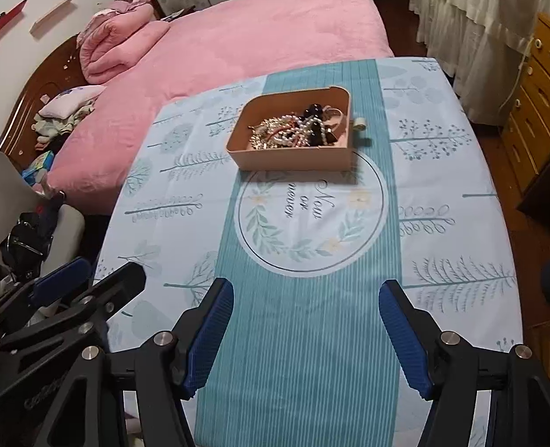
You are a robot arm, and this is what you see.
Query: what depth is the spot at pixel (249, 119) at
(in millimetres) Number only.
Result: 433
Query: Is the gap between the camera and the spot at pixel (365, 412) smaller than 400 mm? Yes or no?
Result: yes
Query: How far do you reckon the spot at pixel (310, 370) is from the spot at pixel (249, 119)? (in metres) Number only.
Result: 0.384
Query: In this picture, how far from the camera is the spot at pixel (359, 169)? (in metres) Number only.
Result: 0.348
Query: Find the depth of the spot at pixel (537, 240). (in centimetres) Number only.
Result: 70.9
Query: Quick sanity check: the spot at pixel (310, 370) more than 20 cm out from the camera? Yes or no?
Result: yes
